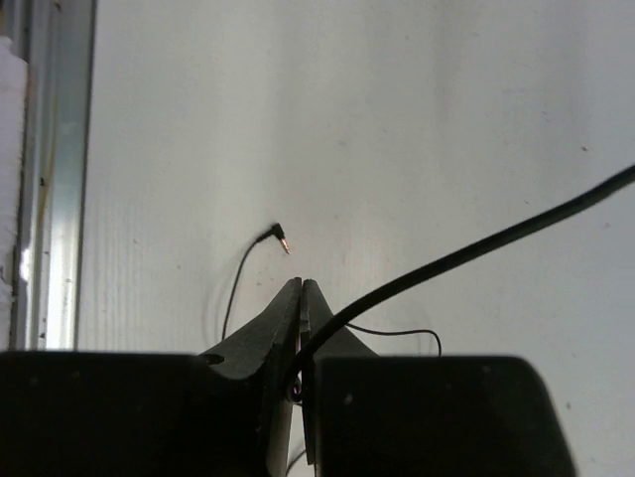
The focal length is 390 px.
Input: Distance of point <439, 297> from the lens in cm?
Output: ~37.1 centimeters
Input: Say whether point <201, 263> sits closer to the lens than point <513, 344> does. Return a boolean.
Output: true
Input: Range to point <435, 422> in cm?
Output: ~3.0 centimeters
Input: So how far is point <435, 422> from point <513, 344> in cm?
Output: ~42.1 centimeters
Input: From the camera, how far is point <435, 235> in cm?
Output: ~37.1 centimeters
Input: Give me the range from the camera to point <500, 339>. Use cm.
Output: ~39.1 centimeters
